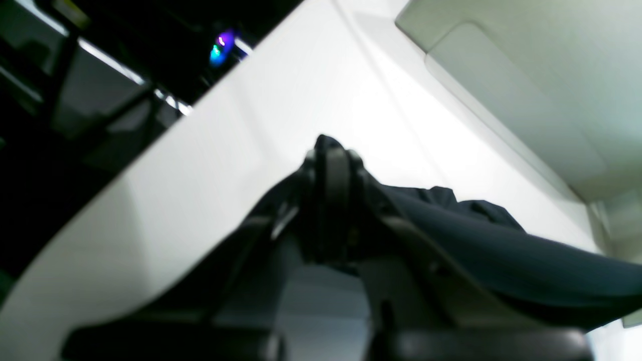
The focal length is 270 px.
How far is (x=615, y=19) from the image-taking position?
1.599ft

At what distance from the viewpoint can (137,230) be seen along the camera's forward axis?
22.2cm

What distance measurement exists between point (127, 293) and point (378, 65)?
51.3 centimetres

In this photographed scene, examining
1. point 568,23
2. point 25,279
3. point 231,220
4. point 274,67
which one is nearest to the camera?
point 25,279

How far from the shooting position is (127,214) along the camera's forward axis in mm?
224

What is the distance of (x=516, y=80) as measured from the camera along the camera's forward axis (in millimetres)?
622

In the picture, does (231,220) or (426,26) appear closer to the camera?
(231,220)

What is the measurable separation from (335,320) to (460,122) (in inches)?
20.02

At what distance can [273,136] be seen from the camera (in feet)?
1.090

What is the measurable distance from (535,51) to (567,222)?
40.1cm

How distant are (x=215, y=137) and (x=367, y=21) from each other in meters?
0.462

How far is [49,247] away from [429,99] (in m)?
0.597

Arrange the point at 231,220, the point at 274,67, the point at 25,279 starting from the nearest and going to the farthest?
the point at 25,279, the point at 231,220, the point at 274,67

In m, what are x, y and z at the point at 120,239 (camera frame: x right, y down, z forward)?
(-0.163, 0.045, 0.214)

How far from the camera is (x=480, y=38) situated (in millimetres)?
589

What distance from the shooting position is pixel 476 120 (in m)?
0.630

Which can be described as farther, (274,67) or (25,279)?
(274,67)

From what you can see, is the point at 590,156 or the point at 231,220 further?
the point at 590,156

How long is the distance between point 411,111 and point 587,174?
22.54 inches

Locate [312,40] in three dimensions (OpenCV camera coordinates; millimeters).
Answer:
(-24, -239, 454)

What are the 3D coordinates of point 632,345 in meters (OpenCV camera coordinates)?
(0.652, 0.347, 0.561)

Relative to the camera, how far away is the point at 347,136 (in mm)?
397

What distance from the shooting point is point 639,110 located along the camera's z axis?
0.571m
